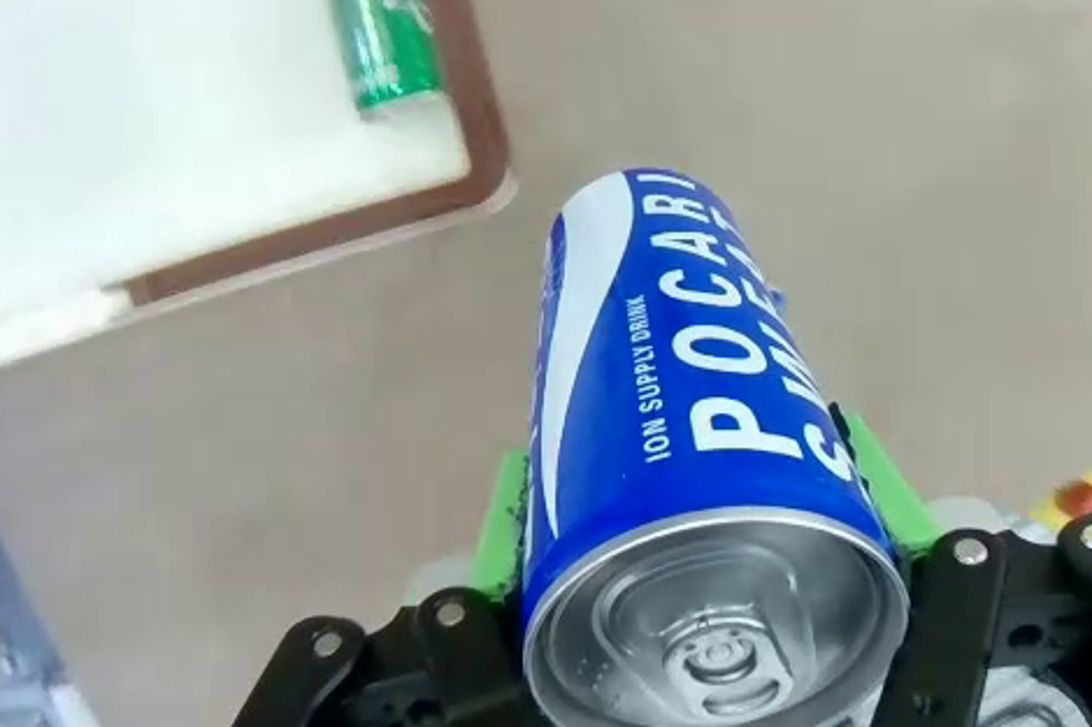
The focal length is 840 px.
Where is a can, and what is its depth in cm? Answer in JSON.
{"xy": [714, 598], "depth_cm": 10.4}
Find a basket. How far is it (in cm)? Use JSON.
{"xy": [131, 133], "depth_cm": 42.7}
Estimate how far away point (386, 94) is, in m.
0.410
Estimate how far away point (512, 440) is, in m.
0.489
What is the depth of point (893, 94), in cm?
51.8
